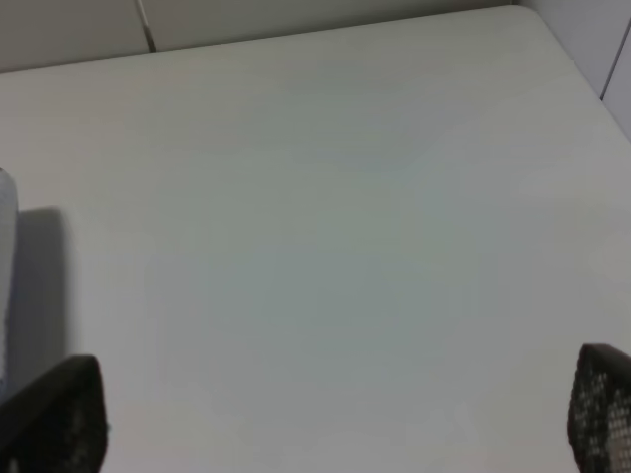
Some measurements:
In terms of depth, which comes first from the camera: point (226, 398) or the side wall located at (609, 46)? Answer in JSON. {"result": "point (226, 398)"}
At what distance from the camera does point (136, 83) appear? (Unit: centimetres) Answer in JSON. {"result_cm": 62.9}
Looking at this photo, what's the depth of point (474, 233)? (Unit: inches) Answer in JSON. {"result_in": 19.0}
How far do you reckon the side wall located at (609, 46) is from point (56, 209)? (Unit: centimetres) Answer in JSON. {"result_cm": 50.3}
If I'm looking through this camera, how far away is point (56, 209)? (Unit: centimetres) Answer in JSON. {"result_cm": 52.0}
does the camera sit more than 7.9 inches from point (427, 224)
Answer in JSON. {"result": true}
